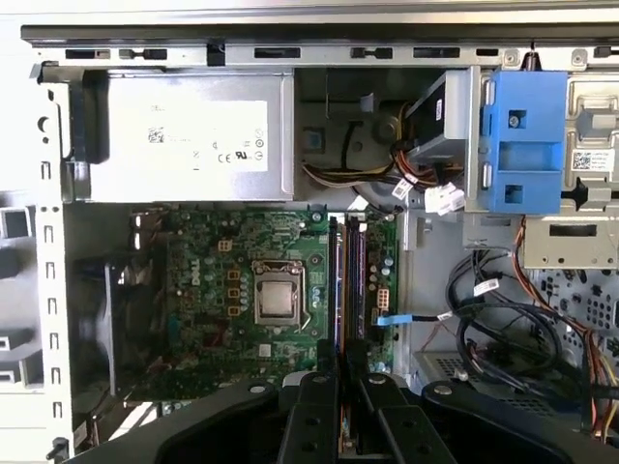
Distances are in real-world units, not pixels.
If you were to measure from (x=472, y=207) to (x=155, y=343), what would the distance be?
10.55 inches

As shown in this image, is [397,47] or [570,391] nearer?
[397,47]

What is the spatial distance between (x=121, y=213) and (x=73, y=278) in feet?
0.267

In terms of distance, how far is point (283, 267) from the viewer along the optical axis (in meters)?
0.382

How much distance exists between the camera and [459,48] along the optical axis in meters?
0.218

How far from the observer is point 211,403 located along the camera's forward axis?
3.92 inches

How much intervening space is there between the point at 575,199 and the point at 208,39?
239 mm

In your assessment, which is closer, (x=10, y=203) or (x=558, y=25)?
(x=558, y=25)

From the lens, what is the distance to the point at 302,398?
0.102 m

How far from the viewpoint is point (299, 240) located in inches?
15.07

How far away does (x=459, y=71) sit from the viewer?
22.6 cm

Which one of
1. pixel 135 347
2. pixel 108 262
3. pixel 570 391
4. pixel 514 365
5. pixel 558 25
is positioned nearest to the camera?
pixel 558 25

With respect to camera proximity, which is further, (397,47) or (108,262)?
(108,262)

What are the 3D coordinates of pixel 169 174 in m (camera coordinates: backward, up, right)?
(-0.238, 0.038, -0.088)

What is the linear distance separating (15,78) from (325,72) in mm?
351

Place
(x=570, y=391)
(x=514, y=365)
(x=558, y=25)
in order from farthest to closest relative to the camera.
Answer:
(x=514, y=365)
(x=570, y=391)
(x=558, y=25)

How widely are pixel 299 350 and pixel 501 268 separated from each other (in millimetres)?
227

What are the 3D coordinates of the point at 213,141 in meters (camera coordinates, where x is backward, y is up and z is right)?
(-0.235, 0.058, -0.060)

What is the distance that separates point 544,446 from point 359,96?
0.202 metres

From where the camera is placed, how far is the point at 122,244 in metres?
0.308

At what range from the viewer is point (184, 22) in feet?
0.705

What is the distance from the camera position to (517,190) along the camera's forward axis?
0.226 m

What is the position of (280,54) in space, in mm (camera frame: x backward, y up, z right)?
(-222, 106, -18)
